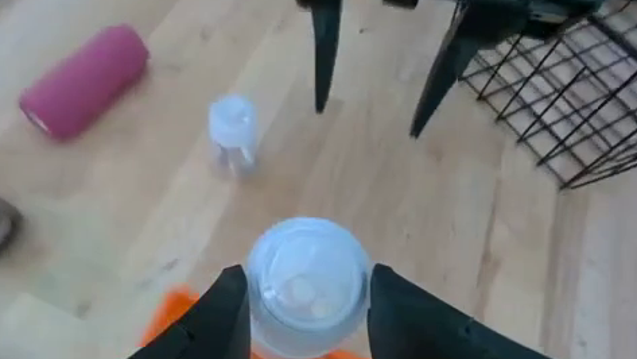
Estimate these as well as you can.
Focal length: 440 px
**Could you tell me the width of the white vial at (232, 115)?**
31 mm

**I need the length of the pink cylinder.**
106 mm

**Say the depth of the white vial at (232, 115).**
292 mm

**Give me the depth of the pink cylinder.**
327 mm

